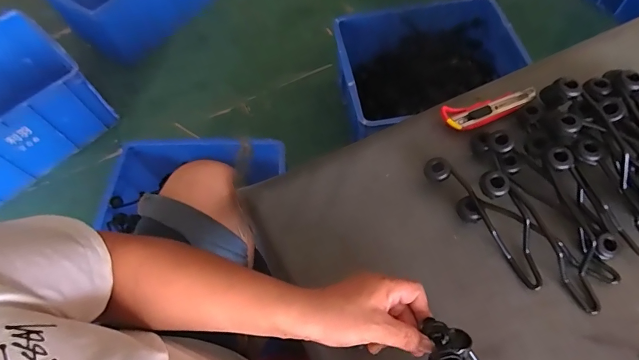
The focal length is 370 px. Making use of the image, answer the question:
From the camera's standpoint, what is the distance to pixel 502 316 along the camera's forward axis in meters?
0.433

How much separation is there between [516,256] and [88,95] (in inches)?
57.91

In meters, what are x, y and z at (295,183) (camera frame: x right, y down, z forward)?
(-0.032, 0.005, 0.526)

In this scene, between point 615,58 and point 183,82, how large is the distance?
160.1 cm

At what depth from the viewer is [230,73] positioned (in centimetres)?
171.8

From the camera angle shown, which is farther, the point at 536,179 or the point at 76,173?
the point at 76,173

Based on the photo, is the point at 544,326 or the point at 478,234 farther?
the point at 478,234

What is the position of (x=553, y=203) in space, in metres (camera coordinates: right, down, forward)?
(0.300, 0.030, 0.467)

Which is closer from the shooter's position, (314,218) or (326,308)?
(326,308)

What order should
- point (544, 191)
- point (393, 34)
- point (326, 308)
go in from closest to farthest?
1. point (326, 308)
2. point (544, 191)
3. point (393, 34)

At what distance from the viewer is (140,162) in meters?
1.151

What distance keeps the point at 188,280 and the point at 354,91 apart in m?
0.940

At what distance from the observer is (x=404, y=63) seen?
1368 mm

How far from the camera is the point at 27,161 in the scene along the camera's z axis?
138.9 cm

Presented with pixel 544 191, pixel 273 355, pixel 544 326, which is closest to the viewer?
pixel 544 326

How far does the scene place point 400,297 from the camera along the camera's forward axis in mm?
387

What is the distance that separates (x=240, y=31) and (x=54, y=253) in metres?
1.577

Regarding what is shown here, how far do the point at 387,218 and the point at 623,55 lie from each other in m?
0.480

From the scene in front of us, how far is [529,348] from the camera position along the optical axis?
1.348 feet

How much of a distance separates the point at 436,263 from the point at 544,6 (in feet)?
5.948

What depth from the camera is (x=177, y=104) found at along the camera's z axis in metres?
1.732

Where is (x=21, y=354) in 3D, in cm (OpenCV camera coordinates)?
(-17.5, 10.3, 22.8)

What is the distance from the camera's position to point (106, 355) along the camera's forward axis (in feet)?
0.894
